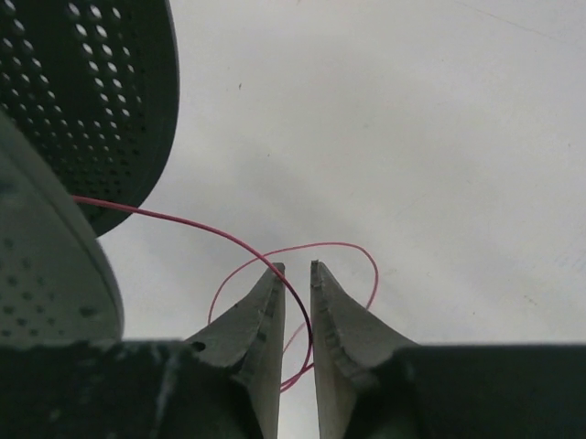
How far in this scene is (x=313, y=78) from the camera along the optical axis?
354mm

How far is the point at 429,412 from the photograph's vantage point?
2.9cm

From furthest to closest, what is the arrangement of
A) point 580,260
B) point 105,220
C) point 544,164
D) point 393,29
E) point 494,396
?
1. point 393,29
2. point 544,164
3. point 580,260
4. point 105,220
5. point 494,396

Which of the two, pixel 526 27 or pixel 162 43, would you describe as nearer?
pixel 162 43

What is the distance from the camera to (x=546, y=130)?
0.881ft

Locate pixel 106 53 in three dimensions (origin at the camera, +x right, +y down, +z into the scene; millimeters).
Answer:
(-46, -41, 99)

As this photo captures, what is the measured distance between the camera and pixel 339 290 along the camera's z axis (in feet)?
0.365

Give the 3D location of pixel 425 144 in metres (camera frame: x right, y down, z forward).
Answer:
(0.099, -0.057, 0.294)

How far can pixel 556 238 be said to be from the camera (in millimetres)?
240

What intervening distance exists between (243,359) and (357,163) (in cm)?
25.8

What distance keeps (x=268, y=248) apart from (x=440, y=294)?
0.415 feet

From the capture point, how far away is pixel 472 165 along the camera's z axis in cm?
27.6

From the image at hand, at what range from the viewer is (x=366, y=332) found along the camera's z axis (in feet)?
0.266

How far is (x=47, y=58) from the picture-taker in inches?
3.93

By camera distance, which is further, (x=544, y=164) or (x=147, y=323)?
(x=147, y=323)

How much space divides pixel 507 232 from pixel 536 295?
4.2cm

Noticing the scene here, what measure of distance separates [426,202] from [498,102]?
0.095 m
